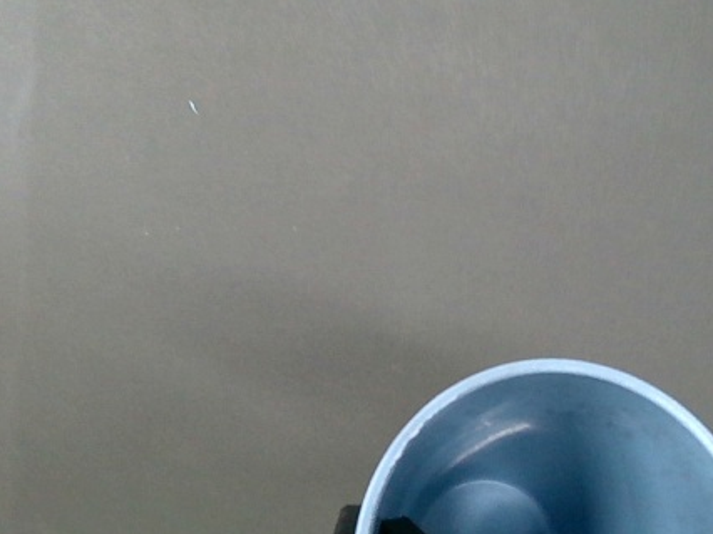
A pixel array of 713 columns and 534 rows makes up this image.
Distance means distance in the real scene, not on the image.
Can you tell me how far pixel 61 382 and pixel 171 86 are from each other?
206 millimetres

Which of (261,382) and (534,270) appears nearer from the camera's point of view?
(534,270)

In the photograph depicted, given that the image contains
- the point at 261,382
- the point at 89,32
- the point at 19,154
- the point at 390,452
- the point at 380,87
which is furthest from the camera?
the point at 19,154

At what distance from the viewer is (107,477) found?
1.373 ft

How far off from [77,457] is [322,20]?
0.31 metres

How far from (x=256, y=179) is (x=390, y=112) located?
0.272ft

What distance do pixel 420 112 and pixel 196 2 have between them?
14.8 cm

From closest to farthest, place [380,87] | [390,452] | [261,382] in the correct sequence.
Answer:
1. [390,452]
2. [380,87]
3. [261,382]

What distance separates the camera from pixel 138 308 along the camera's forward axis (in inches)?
15.61

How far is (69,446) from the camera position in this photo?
43.7 centimetres

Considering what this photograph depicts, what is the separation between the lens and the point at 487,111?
0.913ft

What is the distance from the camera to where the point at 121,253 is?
402 mm

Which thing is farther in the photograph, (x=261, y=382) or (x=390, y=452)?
(x=261, y=382)

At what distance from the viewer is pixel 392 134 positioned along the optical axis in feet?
0.99

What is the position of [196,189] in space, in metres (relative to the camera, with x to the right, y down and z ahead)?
(-0.085, -0.041, 0.368)

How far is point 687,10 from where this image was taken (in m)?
0.24

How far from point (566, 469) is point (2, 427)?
43.3cm

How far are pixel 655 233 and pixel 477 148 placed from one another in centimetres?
8.3

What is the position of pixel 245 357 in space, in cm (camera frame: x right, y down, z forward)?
(-5.9, 4.9, 35.4)

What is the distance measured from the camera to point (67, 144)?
42.3 centimetres

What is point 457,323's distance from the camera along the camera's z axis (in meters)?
0.29

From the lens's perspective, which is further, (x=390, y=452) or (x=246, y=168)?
(x=246, y=168)

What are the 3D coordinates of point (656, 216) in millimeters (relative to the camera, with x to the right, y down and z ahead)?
(116, -20, 242)
